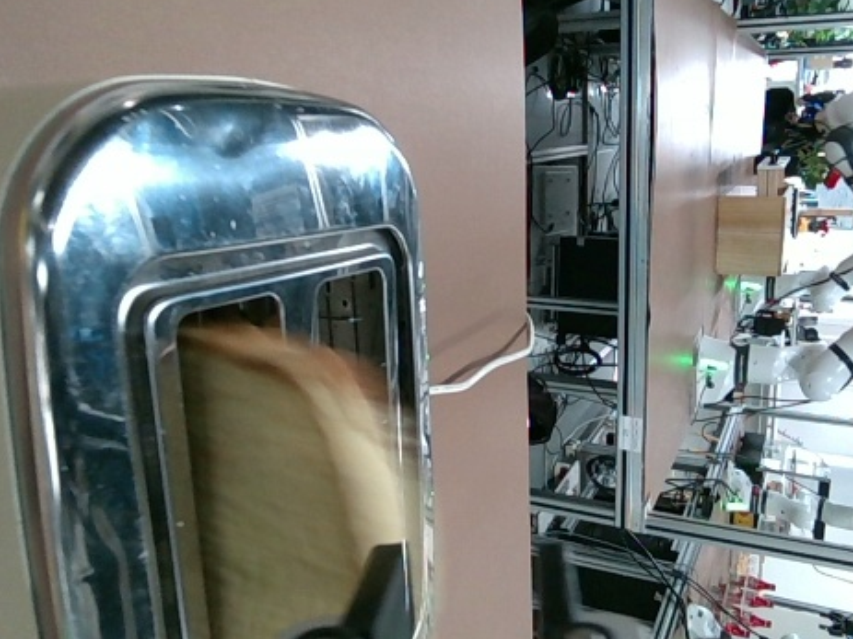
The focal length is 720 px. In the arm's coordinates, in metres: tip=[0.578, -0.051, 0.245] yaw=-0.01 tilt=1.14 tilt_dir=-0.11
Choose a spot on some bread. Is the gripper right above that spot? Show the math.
Bread: at (284, 494)
Where the gripper would land: left of the image
Offset right in the image ≈ -0.007 m, after correcting for the viewing angle (in raw pixels, the point is right of the landing spot)
Offset up in the image ≈ 0.017 m
Image right, in the arm's axes = (cos(yaw), sin(yaw)) = (cos(-0.01), sin(-0.01)) = (1.000, -0.010)
Image up, in the arm's axes = (-sin(yaw), cos(yaw)) = (0.010, 1.000)
Move = offset right · image right + offset up · image up = -0.007 · (1.000, -0.010) + 0.017 · (0.010, 1.000) = (-0.007, 0.017) m
Target = tip + move = (0.578, -0.051) + (-0.007, 0.017) = (0.571, -0.034) m
Distance to move = √((-0.007)² + 0.017²) = 0.018 m
Lined up (within 0.02 m)? 0.018 < 0.02, so yes
